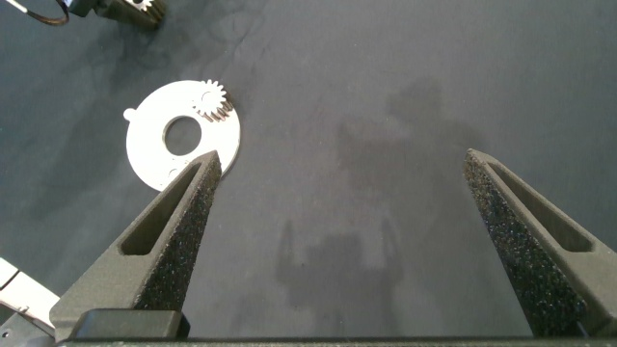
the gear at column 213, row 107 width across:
4.2 centimetres.
